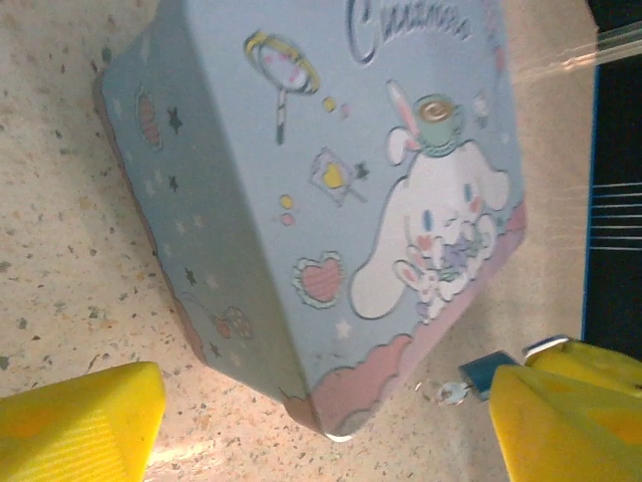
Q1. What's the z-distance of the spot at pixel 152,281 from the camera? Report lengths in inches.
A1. Around 5.8 inches

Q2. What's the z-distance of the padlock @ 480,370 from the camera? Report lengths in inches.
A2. Around 7.5 inches

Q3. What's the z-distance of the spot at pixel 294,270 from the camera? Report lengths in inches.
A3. Around 3.9 inches

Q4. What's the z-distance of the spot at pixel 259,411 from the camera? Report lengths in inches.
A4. Around 7.2 inches

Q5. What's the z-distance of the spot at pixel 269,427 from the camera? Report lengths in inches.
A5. Around 7.4 inches

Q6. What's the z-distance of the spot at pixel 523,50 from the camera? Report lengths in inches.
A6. Around 16.5 inches

